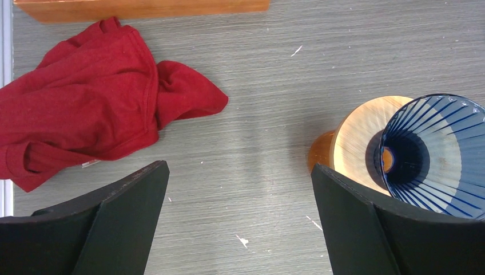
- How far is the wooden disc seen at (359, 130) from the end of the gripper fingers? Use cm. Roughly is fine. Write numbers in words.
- Fourteen centimetres.
